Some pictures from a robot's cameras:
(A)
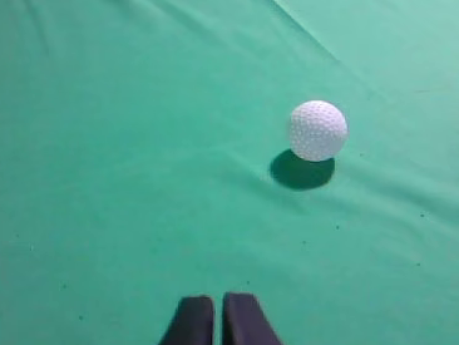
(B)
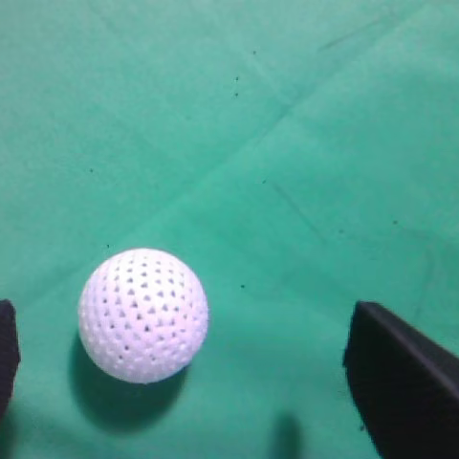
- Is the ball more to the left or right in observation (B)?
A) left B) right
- A
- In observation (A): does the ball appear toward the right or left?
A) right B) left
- A
